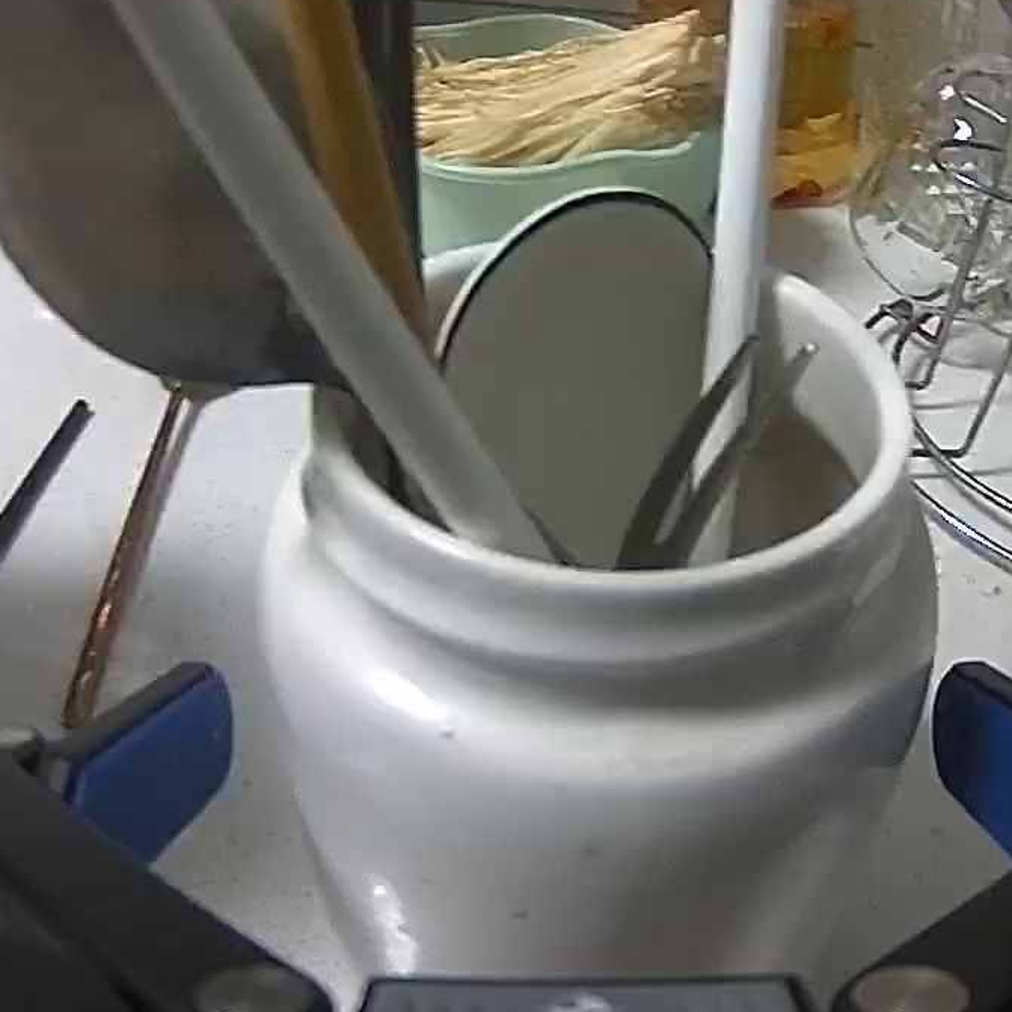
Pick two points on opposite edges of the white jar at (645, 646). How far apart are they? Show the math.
Actual size ≈ 6.8 cm
Endpoints: (280, 706), (933, 600)
Size in the image = √((933 − 280)² + (706 − 600)²) = 662 px
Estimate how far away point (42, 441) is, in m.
0.304
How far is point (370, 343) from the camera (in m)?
0.089
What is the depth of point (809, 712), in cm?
9.8
